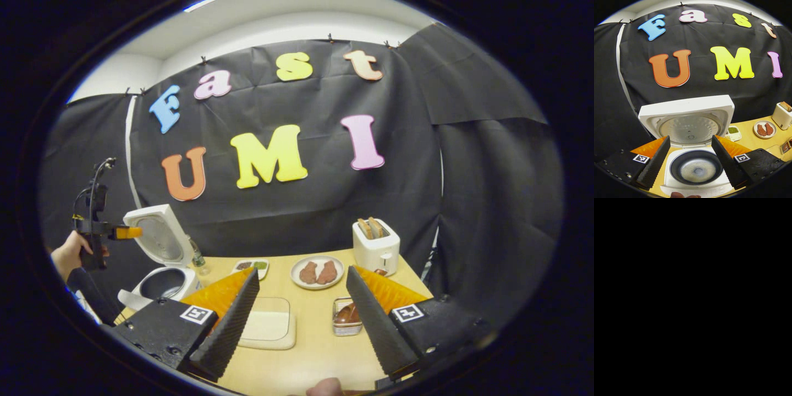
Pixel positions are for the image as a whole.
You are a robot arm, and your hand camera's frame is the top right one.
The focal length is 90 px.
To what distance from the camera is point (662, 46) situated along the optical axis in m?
0.50

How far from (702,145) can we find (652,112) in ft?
0.77

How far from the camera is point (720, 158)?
3.46 inches

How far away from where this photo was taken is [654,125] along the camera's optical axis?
0.631 ft

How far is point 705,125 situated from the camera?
0.21m

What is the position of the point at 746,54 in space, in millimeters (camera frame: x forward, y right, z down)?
(481, 395, -376)

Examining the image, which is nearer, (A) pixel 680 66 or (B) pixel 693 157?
(B) pixel 693 157

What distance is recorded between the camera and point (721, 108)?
0.16 meters

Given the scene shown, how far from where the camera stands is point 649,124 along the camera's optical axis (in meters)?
0.18

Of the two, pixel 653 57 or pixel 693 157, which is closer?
pixel 693 157

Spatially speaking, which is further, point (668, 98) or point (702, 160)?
point (668, 98)

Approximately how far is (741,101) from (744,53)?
0.42m

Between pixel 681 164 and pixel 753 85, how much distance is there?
730 millimetres

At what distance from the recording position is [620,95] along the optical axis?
52.2 cm

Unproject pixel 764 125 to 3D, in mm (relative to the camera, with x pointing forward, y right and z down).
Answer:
(447, 516, 212)

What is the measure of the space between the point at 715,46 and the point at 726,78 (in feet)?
0.88

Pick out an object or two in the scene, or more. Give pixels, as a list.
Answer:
- holder (788, 143)
- white rice cooker (671, 181)

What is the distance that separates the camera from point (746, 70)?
1.734 ft
